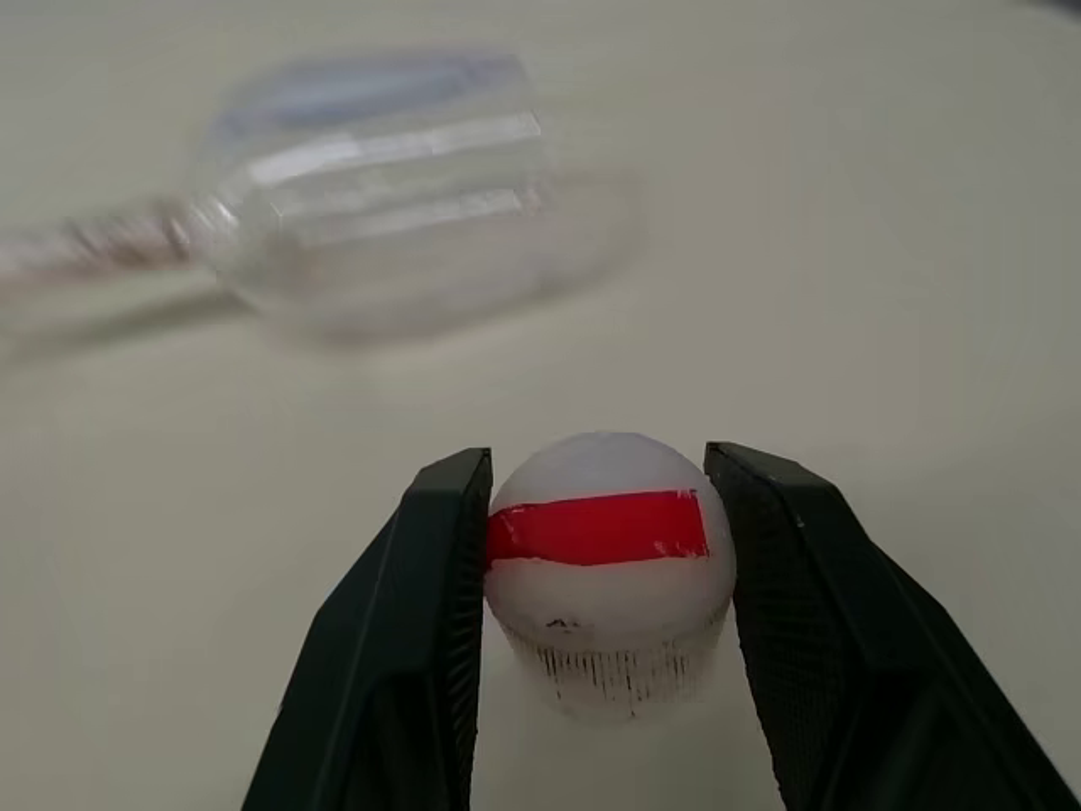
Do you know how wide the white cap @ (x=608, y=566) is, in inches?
1.2
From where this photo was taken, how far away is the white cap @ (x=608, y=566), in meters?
0.074
